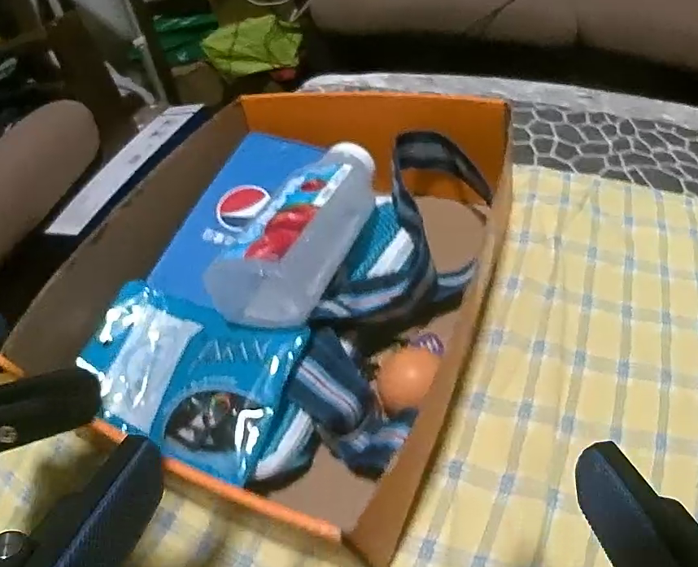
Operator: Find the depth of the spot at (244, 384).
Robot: 0.262 meters.
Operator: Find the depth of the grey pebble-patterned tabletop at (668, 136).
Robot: 0.421 meters.
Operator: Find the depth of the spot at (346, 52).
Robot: 1.114 meters.
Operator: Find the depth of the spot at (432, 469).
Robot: 0.251 meters.
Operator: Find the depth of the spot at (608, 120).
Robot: 0.453 meters.
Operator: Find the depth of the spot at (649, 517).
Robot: 0.069 meters.
